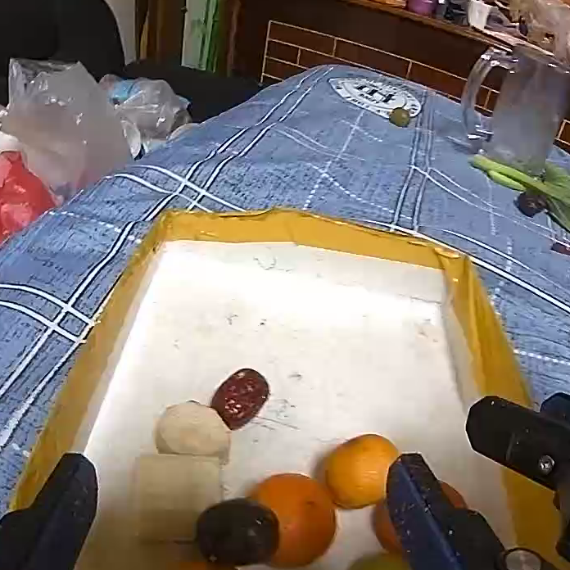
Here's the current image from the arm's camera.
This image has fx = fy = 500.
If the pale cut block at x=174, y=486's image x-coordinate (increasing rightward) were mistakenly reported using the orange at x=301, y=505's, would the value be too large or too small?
Too large.
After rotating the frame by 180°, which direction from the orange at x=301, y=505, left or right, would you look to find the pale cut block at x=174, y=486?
Right.
